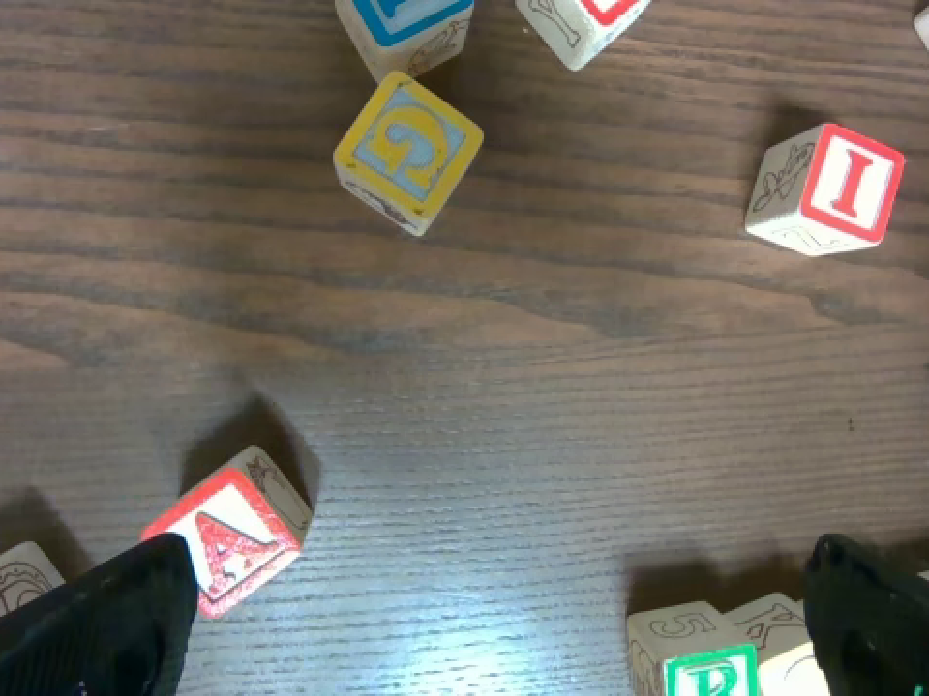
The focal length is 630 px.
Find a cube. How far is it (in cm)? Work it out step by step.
Position in the image: (242, 519)
Edge pixels: (196, 485), (270, 577)
Span in the image = √((270 - 196)² + (577 - 485)²) = 118 px
Real span ≈ 3.1 cm
Depth = focal length × real span / span in the image = 630 × 3.1 / 118 = 16.6 cm
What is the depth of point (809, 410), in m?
0.223
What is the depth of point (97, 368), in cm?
18.3
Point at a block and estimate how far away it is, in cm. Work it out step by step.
Position in the image: (409, 145)
Edge pixels: (356, 119), (455, 187)
Span in the image = √((455 - 356)² + (187 - 119)²) = 120 px
Real span ≈ 3.1 cm
Depth = focal length × real span / span in the image = 630 × 3.1 / 120 = 16.3 cm
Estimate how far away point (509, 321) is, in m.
0.203
